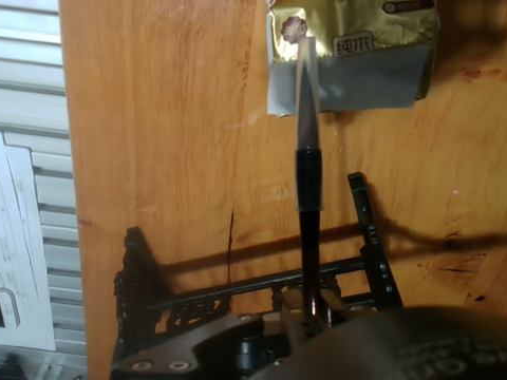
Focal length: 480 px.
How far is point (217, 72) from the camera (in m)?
0.429
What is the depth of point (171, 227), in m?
0.520
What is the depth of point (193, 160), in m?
0.477
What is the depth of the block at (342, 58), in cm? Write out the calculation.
Actual span ~ 12.0 cm
Edge pixels: (268, 58), (433, 58)
Span in pixels = 433 - 268 = 165 px
Depth = focal length * actual span / span in pixels = 480 * 12.0 / 165 = 34.9 cm
